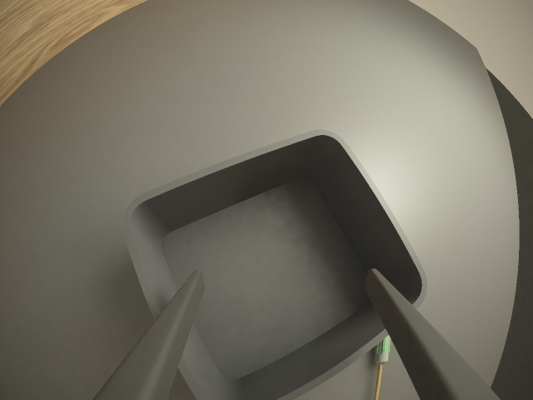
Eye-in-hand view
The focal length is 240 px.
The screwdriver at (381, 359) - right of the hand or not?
Yes.

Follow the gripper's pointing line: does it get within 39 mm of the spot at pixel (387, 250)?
No.

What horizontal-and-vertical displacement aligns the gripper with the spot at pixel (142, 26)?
219 mm left and 262 mm up to line up with the spot at pixel (142, 26).

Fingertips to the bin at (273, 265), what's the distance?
About 61 mm from the bin at (273, 265).

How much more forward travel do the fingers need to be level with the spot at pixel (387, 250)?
Around 32 mm forward.

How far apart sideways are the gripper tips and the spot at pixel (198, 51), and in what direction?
101 mm left, more or less.

